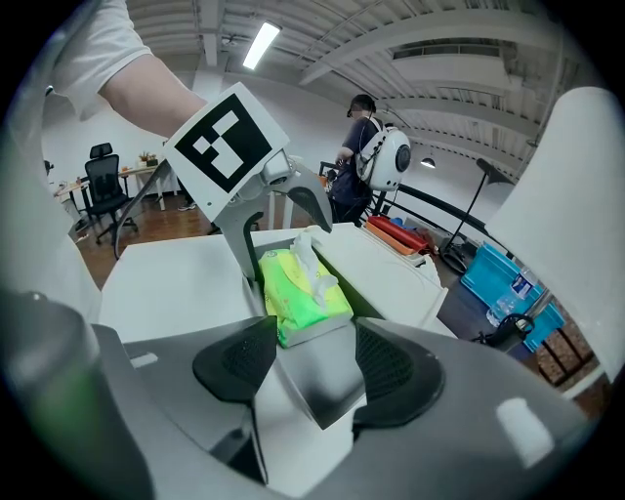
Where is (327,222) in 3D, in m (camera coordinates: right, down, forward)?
(0.019, -0.036, 0.215)

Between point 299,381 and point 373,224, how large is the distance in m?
0.474

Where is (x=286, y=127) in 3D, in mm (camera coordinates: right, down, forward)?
(-653, -2796, 2864)

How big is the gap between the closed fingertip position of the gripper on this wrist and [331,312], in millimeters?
56

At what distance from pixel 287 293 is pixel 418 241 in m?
0.463

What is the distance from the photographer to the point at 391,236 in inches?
17.34

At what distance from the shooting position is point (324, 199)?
196 millimetres

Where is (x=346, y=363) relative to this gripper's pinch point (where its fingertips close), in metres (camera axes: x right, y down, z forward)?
(0.046, 0.092, 0.045)

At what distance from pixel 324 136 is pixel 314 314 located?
4.333 metres

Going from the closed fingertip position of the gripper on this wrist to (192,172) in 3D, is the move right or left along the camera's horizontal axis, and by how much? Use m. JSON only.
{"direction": "left", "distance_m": 0.073}

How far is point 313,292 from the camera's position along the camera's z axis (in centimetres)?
16.2

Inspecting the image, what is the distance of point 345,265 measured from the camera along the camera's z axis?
0.219 metres

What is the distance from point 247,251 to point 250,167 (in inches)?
3.74

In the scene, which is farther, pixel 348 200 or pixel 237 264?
pixel 348 200

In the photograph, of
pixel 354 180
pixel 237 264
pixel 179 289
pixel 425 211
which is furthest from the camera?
pixel 425 211

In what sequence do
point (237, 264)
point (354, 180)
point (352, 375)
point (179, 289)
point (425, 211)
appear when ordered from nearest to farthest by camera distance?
point (352, 375) < point (179, 289) < point (237, 264) < point (354, 180) < point (425, 211)

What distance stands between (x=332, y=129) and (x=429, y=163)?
3210 millimetres

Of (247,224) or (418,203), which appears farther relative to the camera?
(418,203)

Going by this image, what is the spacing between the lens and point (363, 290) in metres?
0.180

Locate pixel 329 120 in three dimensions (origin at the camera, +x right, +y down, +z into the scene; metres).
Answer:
(0.395, -3.309, 3.154)

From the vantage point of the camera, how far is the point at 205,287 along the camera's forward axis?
0.686ft

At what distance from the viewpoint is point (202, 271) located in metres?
0.232

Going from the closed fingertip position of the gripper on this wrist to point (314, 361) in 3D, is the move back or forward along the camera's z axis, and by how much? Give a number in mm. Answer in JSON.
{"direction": "forward", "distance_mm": 44}

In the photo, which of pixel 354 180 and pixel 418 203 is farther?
pixel 418 203

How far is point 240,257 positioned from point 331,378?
0.579 ft

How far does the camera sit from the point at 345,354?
0.532ft

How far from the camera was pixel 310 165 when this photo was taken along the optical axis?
11.520 ft
